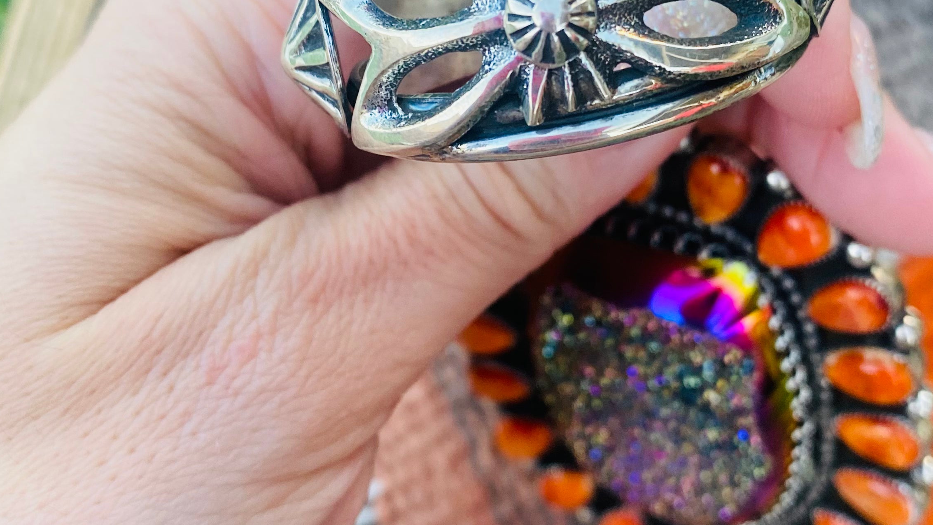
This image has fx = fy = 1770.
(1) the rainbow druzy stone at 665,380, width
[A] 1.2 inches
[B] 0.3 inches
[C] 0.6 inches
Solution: [A]
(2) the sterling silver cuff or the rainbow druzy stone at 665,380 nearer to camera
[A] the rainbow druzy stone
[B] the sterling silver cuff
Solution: [B]
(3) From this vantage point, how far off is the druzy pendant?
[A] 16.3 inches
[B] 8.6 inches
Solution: [B]
